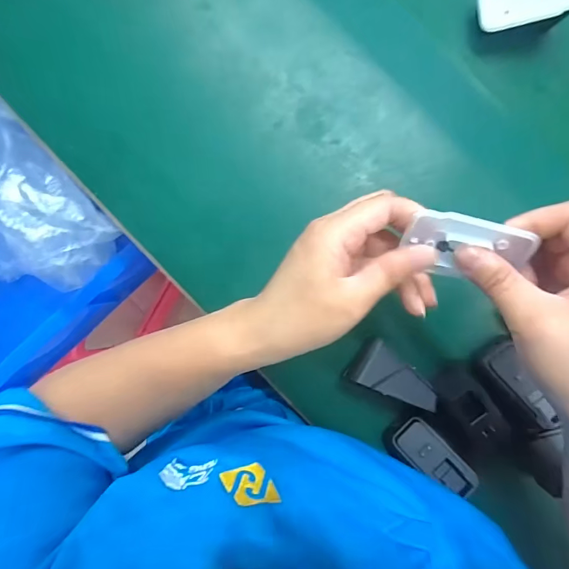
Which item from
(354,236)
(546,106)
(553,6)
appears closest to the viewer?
(354,236)

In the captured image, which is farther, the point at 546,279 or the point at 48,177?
the point at 48,177

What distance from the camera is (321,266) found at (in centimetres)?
20.5

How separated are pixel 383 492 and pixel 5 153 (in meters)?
0.39

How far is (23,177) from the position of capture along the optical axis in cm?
32.3

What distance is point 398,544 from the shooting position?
19.7 cm

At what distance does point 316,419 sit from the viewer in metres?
0.33

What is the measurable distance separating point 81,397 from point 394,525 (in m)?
0.20

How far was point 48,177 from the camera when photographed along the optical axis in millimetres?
330

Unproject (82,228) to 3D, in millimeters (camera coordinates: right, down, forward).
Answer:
(-172, -49, 332)

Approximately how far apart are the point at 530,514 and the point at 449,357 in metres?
0.14

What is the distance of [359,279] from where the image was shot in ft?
0.69

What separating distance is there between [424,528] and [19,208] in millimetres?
357

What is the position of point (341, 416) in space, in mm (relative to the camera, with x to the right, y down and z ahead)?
(48, 110, 331)

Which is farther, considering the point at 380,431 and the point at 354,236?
the point at 380,431

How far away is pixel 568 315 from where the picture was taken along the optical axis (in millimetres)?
187

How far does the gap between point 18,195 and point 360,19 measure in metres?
0.32

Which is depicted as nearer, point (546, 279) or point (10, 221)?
point (546, 279)

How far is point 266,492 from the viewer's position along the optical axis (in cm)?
19.4

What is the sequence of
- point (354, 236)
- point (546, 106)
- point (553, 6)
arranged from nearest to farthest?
point (354, 236), point (553, 6), point (546, 106)

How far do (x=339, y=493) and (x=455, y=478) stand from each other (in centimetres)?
13.3

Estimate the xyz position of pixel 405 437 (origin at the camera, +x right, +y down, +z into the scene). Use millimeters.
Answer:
(94, 119, 310)

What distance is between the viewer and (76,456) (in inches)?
9.49
